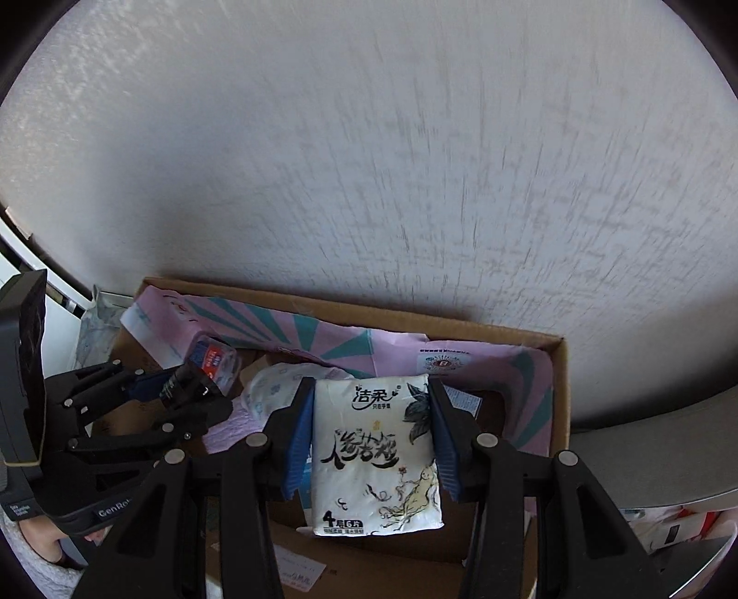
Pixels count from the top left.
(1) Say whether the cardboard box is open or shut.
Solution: Open
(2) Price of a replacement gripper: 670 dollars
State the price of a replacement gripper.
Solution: A replacement gripper costs 670 dollars.
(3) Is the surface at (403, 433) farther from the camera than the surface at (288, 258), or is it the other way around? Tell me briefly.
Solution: The surface at (288, 258) is the more distant one.
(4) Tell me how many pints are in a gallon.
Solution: There are 8 pints in a gallon.
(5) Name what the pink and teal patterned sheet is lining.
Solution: The cardboard box
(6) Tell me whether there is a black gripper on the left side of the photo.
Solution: Yes, there is a black gripper on the left side.
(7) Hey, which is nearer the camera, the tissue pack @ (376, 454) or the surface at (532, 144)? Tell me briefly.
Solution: The nearer one is the surface at (532, 144).
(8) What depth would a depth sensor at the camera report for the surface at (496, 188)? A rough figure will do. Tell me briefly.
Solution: Around 8 centimeters.
